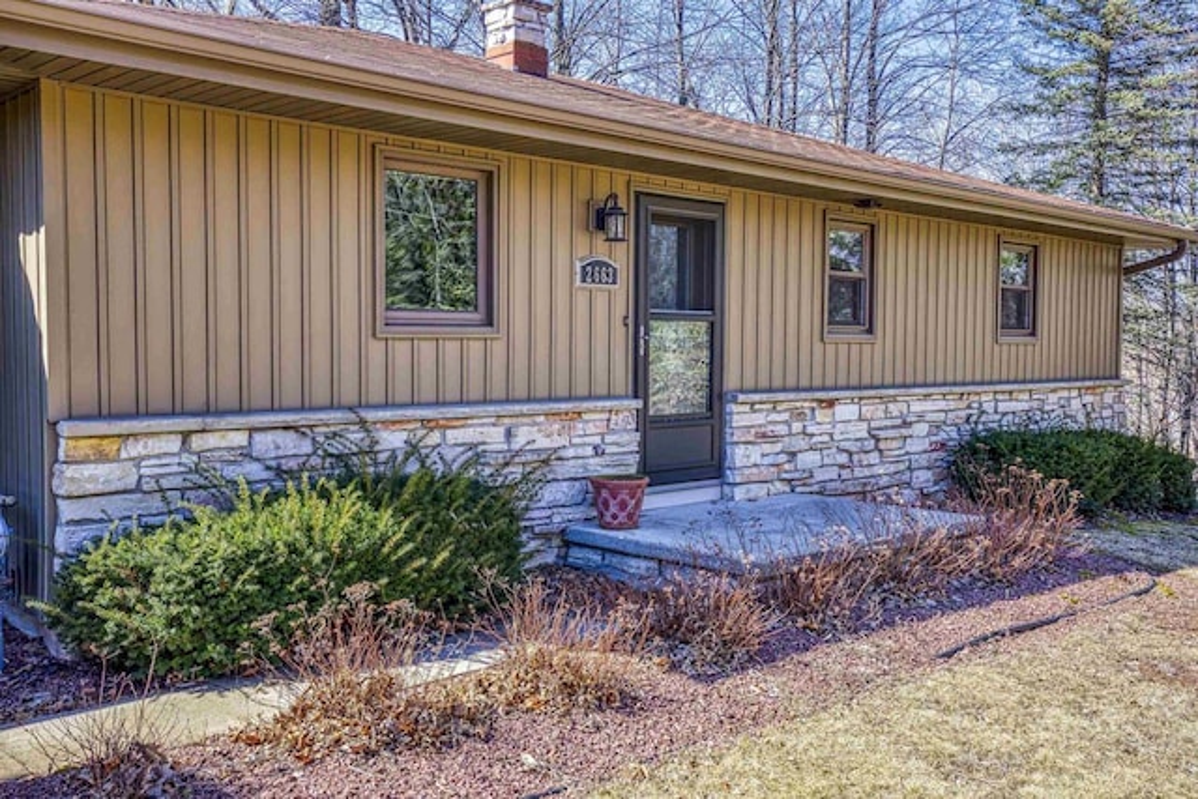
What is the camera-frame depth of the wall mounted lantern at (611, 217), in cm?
688.3
